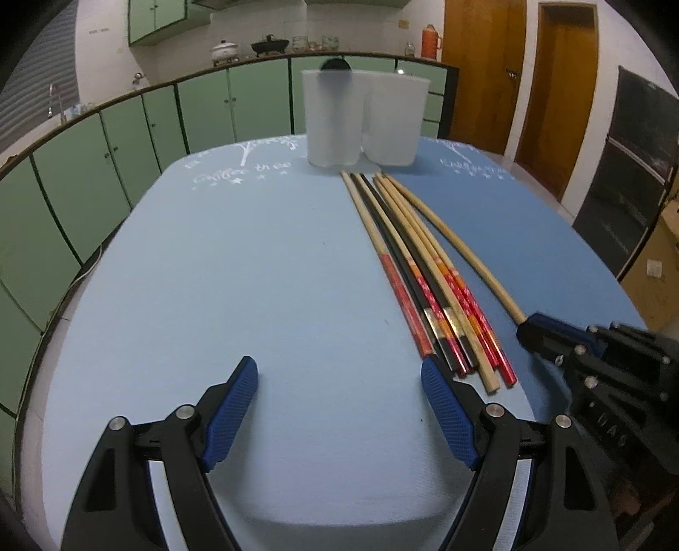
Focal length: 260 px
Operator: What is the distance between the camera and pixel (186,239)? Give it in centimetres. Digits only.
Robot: 20.1
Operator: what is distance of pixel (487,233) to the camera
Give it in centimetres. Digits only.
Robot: 21.5
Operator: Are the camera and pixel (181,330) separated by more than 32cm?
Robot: no
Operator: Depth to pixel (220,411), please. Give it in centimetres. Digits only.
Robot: 7.2
